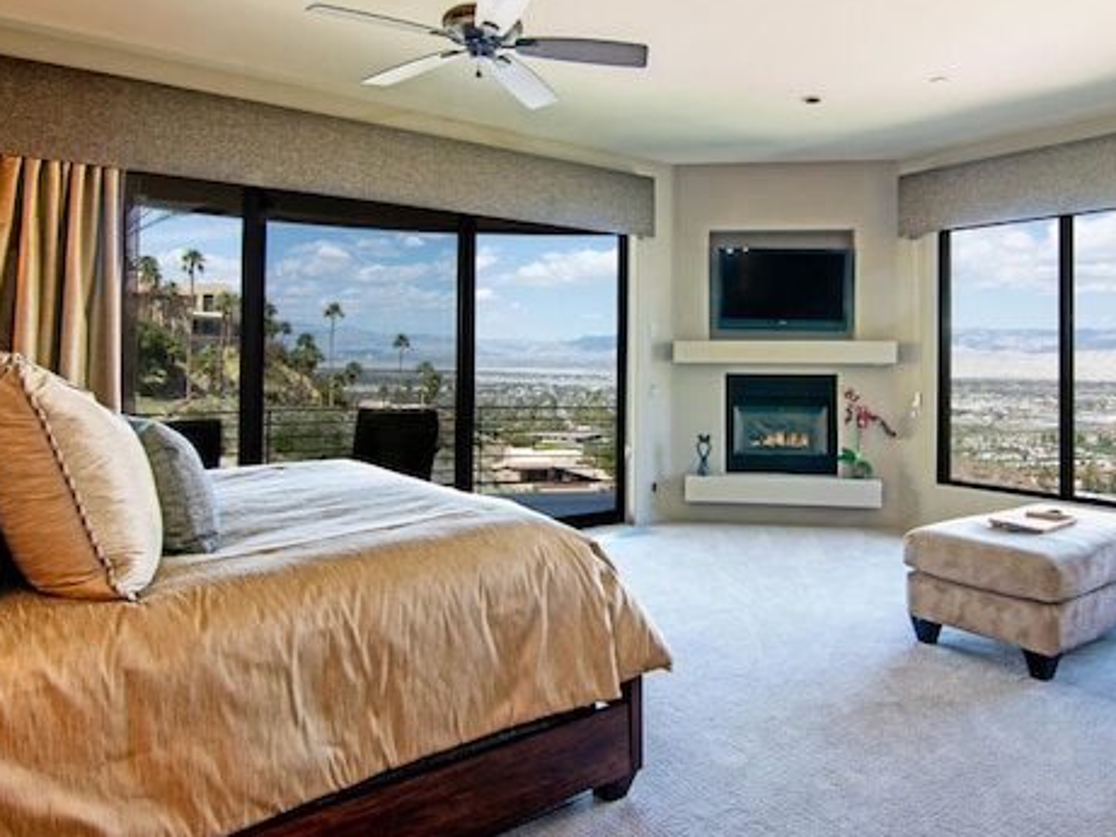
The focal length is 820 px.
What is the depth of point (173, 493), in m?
1.917
